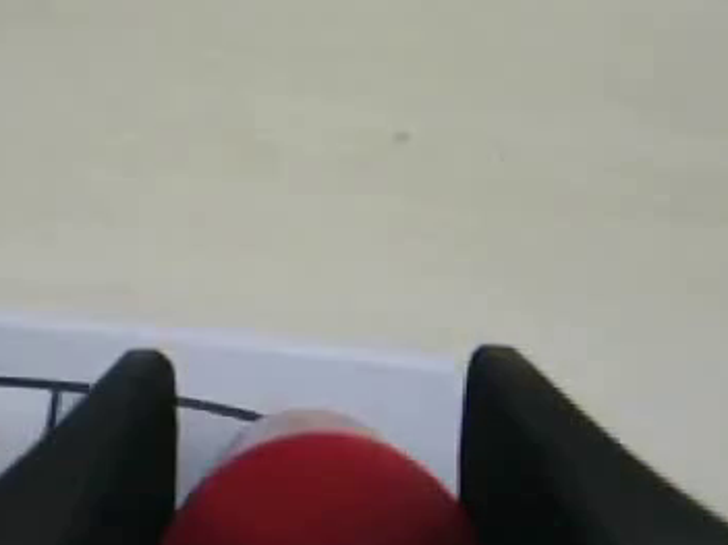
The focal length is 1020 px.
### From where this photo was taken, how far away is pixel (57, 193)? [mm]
around 256mm

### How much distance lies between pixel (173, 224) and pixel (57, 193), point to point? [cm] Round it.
around 3cm

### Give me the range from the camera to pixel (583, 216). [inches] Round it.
around 11in

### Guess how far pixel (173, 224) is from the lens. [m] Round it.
around 0.26m

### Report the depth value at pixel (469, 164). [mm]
around 272mm

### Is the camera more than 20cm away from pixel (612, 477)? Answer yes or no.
no

